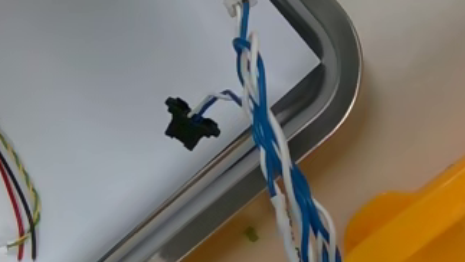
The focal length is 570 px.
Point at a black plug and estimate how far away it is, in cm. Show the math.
Position in the image: (189, 130)
Endpoints: (177, 139), (194, 114)
Span in pixels = √((194 - 177)² + (139 - 114)²) = 30 px
True span ≈ 1.5 cm
Distance from the camera = focal length × true span / span in pixels = 570 × 1.5 / 30 = 28.5 cm
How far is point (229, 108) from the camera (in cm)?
27.8
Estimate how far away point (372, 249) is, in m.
0.223
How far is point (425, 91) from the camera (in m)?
0.279
